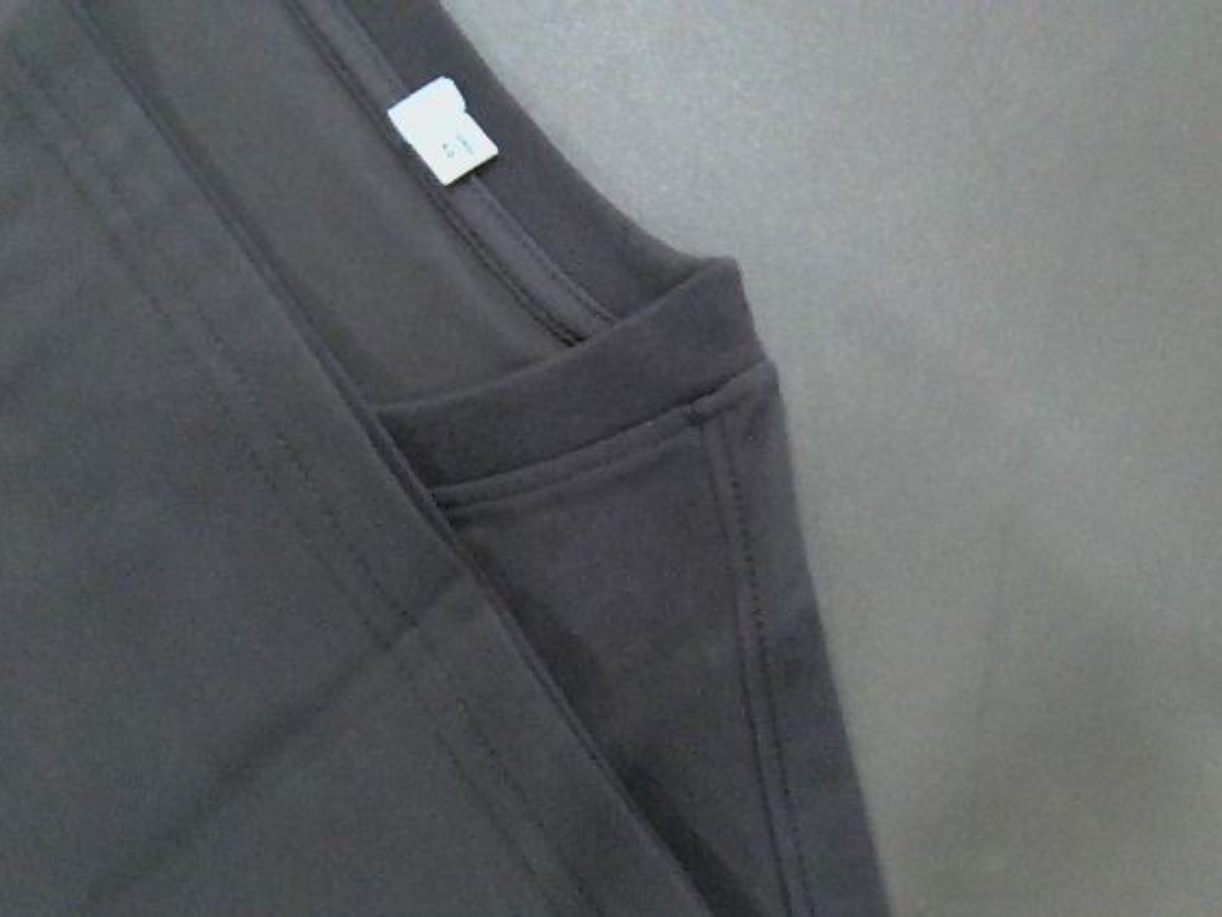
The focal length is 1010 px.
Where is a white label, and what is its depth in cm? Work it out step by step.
Location: (428, 118)
Edge pixels: (416, 92), (468, 170)
Apparent size = sqrt((468 - 416)^2 + (170 - 92)^2) = 94 px
Real size: about 1.9 cm
Depth = focal length * real size / apparent size = 1010 * 1.9 / 94 = 20.4 cm
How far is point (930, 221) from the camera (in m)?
0.175
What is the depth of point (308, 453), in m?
0.189
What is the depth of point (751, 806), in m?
0.171
